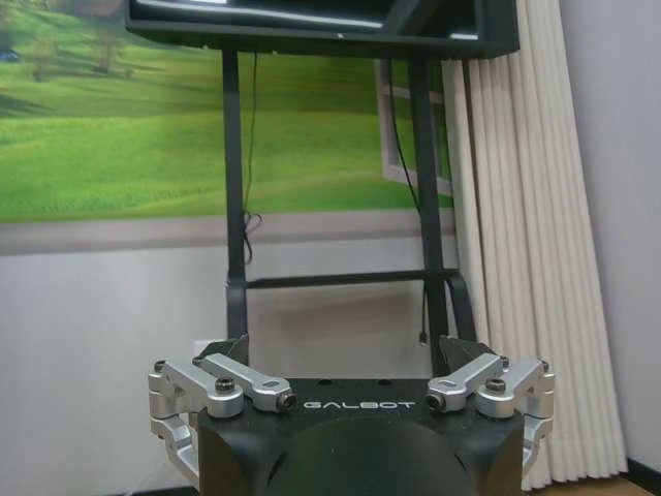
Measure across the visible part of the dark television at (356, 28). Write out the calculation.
Physical span ≈ 94.3 cm
Opposite edges: (128, 28), (516, 28)
Span in pixels = 516 - 128 = 388 px
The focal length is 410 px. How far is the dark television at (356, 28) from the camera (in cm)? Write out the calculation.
Distance = focal length · physical span / span in pixels = 410 · 94.3 / 388 = 99.6 cm
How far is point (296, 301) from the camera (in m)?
1.129
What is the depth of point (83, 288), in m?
1.058
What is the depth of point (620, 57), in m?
1.034
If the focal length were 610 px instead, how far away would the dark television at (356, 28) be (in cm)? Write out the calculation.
Distance = focal length · physical span / span in pixels = 610 · 94.3 / 388 = 148.3 cm
